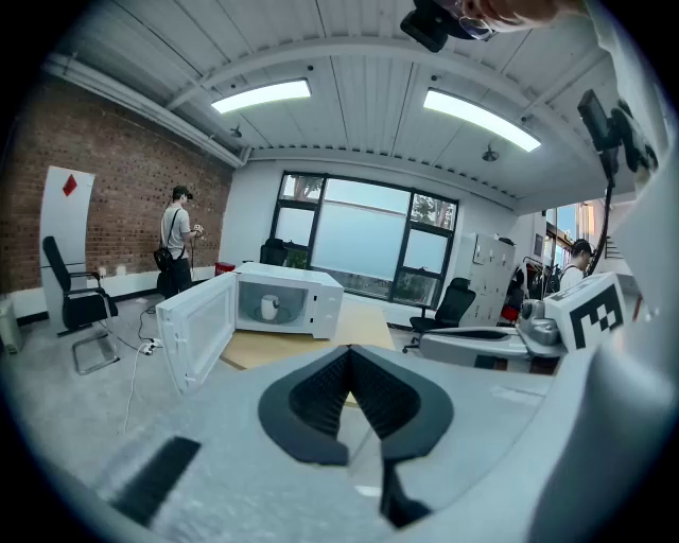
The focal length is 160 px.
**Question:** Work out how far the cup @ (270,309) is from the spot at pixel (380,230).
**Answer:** About 8.3 ft

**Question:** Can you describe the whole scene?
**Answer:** A wide-angle camera looks over a black gripper at a white microwave standing open on a table, with a light-coloured cup inside. Around it is a workspace with a brick wall on the left, large dark-framed windows at the back, office chairs and bright ceiling lights. A person in a cap stands near the brick wall, and other people are partly visible on the right.

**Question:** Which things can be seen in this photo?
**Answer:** A microwave, a cup, office chairs, a table, lockers, windows, ceiling lights, a black gripper and some people.

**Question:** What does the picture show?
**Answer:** It shows a fisheye view past black gripper jaws towards an open white microwave with a cup inside, in a bright room.

